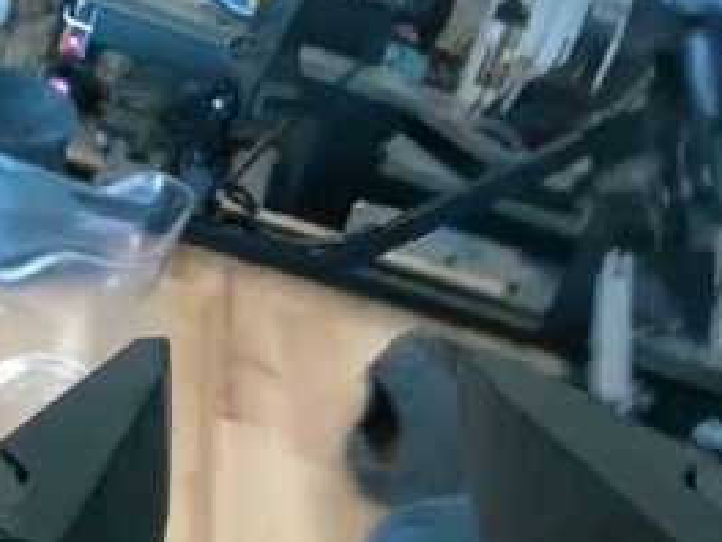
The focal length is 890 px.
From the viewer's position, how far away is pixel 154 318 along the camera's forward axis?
1.563 feet

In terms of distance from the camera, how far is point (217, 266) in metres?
0.571

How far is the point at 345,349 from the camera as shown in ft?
1.750

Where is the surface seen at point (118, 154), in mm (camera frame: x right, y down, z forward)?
(-190, -91, 672)

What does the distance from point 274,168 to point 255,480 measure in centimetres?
41.6

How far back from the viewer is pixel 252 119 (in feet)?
2.395

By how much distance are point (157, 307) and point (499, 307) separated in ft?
0.906

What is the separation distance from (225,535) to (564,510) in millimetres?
285

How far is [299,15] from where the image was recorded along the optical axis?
672 mm

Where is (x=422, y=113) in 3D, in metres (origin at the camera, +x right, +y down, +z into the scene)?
(0.051, -0.137, 0.778)

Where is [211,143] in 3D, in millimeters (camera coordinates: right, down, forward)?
(-122, -103, 707)

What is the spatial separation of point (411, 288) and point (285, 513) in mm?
285

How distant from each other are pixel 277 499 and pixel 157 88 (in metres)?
0.420

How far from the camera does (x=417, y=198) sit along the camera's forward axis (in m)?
0.791

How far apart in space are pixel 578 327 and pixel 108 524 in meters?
0.641

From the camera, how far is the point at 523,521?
0.300 feet

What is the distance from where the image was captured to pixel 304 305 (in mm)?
568

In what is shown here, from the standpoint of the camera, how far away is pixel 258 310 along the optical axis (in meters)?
0.536
